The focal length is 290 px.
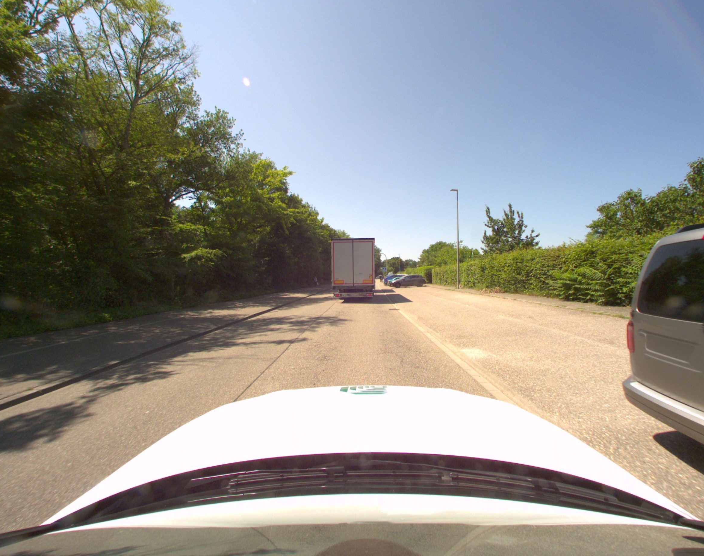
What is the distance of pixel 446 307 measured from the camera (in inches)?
510

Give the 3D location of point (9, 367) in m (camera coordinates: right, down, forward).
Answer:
(-6.01, 1.56, 5.32)

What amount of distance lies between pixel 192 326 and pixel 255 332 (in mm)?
2696

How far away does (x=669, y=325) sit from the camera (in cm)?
214

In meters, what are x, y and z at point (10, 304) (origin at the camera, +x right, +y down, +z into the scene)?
(-9.53, 0.72, 8.44)

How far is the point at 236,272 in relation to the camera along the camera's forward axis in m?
22.3

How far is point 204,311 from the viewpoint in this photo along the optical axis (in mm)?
13922

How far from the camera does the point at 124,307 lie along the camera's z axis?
12430mm

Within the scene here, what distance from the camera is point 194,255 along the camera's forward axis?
15.0 meters

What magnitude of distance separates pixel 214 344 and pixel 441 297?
46.2 feet

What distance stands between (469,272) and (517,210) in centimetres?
599

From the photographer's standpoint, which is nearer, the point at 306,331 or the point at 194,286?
the point at 306,331

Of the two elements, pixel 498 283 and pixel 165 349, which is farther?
pixel 498 283

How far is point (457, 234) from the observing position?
24436mm

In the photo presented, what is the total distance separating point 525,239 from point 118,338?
2479cm

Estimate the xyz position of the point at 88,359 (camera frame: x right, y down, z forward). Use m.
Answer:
(-5.13, 1.57, 5.85)

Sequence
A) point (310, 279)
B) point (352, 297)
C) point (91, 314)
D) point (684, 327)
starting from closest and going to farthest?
point (684, 327) < point (91, 314) < point (352, 297) < point (310, 279)

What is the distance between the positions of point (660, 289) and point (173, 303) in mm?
17096

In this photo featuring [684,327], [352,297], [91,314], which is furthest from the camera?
[352,297]

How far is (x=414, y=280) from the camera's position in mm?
34450

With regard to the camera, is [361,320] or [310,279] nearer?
[361,320]

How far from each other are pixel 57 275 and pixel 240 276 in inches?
466

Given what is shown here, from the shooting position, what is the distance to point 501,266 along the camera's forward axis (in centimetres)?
1825
